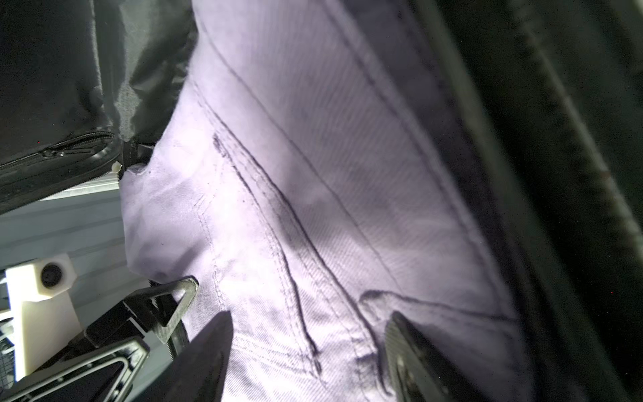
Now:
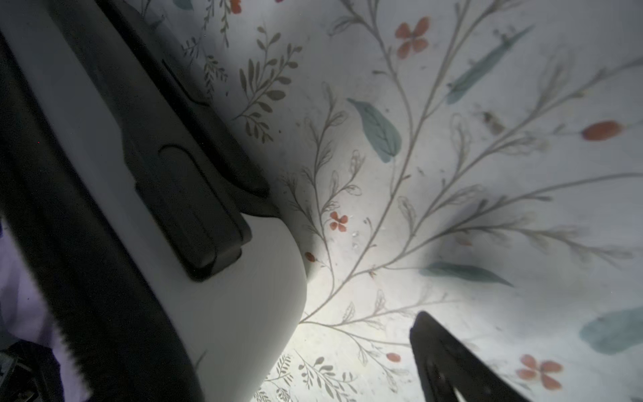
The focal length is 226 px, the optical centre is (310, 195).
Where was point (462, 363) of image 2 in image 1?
on the gripper
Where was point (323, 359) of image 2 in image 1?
out of view
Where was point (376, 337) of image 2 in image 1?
out of view
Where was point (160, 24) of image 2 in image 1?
out of view
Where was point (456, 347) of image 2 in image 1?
on the gripper
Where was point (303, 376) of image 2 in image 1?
out of view
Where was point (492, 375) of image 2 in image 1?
on the gripper
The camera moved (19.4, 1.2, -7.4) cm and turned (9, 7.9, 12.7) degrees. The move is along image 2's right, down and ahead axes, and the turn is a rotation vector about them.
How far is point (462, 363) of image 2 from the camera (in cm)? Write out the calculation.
In image 1: it moves with the camera, so can't triangulate
Depth by eye ≈ 6.7 cm
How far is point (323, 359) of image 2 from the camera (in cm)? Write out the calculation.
In image 1: out of view, so can't triangulate
Depth by eye ≈ 16.1 cm
